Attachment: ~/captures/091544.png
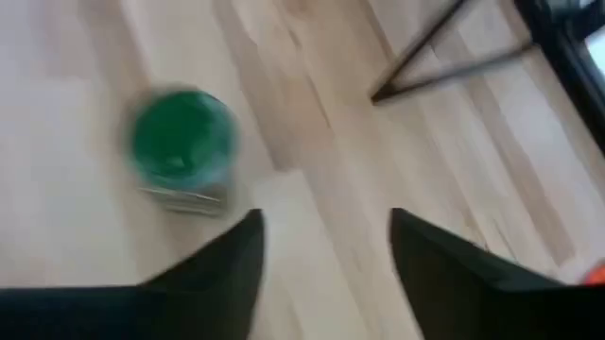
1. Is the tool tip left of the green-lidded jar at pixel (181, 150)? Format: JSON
{"value": false}
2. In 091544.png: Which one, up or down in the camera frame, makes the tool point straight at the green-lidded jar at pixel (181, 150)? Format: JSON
{"value": "up"}
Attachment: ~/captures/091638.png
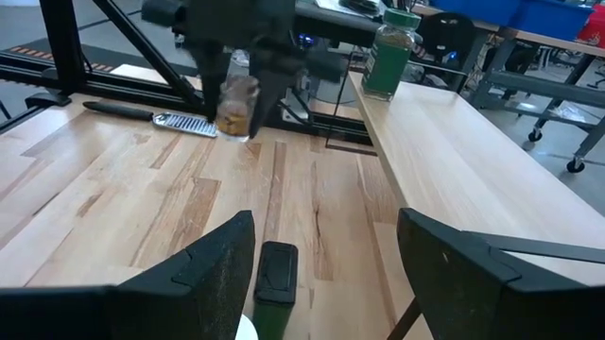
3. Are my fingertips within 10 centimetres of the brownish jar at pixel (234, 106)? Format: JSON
{"value": false}
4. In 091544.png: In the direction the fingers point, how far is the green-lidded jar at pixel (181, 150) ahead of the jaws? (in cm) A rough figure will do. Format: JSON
{"value_cm": 2}
